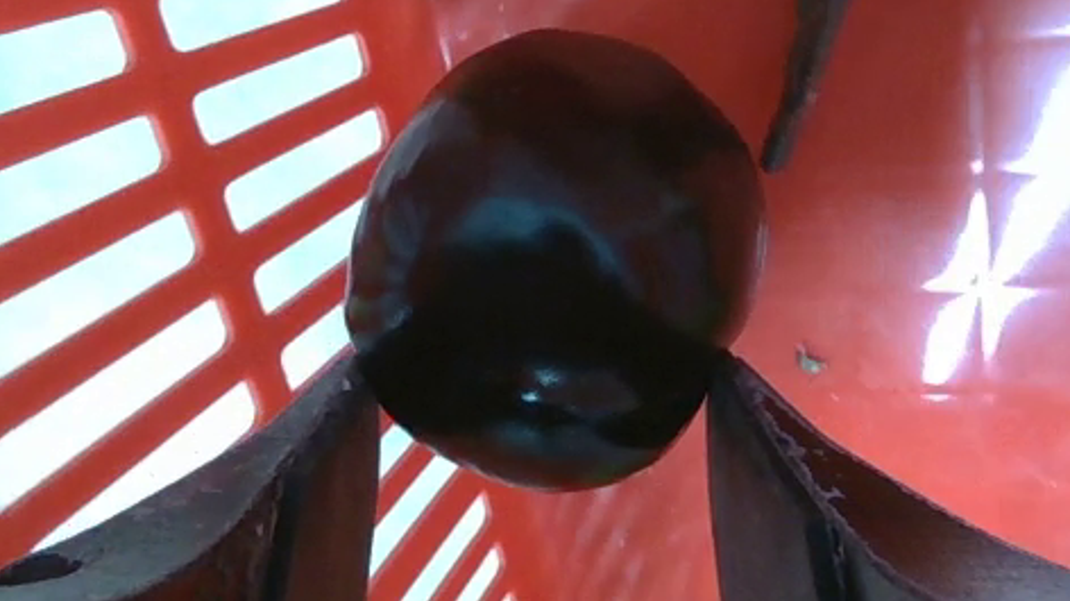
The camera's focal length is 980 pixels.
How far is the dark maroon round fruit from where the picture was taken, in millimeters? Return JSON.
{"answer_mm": 120}
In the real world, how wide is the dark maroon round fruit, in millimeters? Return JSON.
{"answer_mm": 52}
